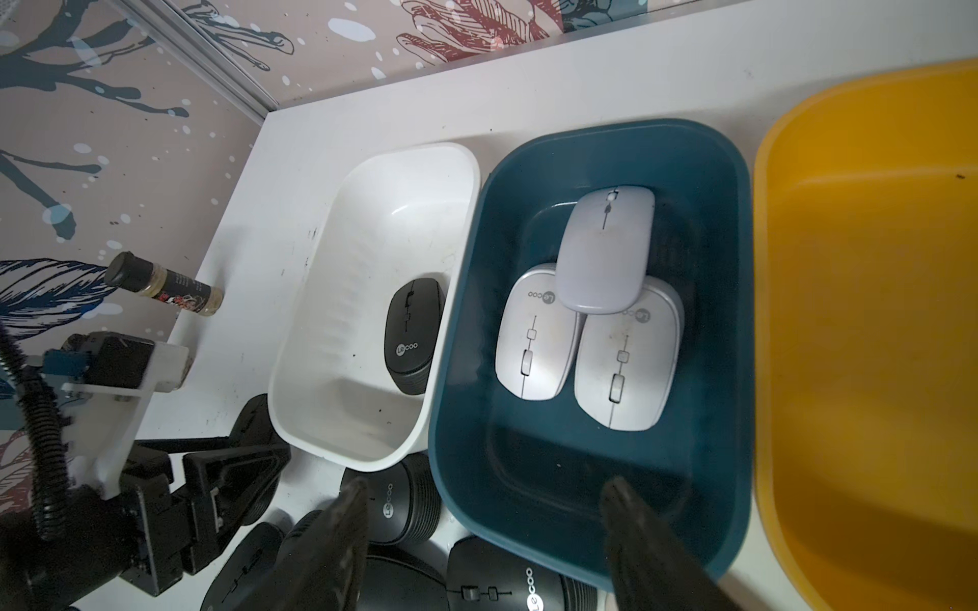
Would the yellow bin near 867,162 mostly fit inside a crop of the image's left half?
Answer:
no
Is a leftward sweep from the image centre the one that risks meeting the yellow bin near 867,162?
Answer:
no
